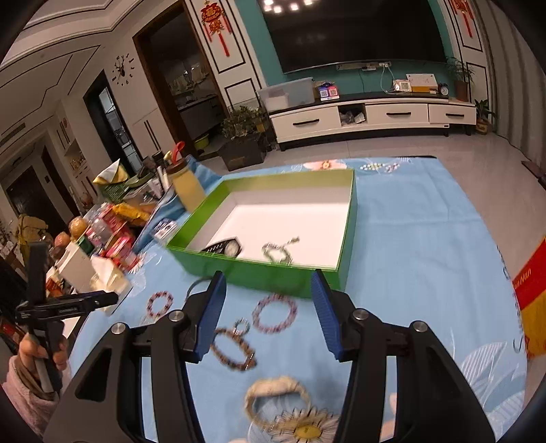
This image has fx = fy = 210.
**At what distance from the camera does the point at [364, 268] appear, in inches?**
10.2 in

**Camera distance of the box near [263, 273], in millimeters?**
241 mm

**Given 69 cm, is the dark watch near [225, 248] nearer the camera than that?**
Yep

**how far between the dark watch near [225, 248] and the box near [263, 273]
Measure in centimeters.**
13.1 cm

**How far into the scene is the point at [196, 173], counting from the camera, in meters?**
0.580 m

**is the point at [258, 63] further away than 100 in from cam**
Nope

